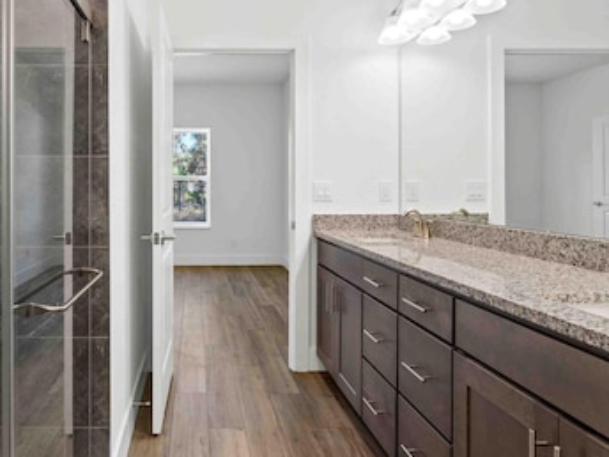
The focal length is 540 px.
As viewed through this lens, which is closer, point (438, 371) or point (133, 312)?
point (438, 371)

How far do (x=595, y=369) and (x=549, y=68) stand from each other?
160 cm

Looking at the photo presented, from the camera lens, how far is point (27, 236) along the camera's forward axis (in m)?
1.32

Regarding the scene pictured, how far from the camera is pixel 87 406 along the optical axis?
1.89m

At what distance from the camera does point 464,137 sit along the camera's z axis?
10.3 feet

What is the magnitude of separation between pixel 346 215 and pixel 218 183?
178 inches

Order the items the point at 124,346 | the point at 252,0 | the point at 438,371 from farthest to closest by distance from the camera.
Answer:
the point at 252,0, the point at 124,346, the point at 438,371

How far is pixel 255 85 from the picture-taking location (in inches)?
302

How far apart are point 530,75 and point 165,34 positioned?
1646mm

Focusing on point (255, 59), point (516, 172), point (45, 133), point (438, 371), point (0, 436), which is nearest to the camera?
point (0, 436)

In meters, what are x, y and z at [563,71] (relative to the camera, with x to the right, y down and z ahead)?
(0.98, -0.62, 2.32)

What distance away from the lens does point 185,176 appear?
763cm

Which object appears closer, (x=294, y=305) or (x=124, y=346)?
(x=124, y=346)

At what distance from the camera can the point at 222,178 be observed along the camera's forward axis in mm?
7749

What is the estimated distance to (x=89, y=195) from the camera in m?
1.87

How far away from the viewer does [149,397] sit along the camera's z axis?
2.94 metres

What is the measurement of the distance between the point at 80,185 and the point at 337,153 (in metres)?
1.94

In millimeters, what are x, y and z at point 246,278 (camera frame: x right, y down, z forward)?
(-750, 624, 6793)

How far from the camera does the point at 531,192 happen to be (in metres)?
2.55

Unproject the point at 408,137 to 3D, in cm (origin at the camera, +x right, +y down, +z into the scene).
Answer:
(61, -57, 350)

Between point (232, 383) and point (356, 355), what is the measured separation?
34.2 inches

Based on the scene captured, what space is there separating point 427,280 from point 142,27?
2.17 meters

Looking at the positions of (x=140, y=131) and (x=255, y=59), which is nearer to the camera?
(x=140, y=131)
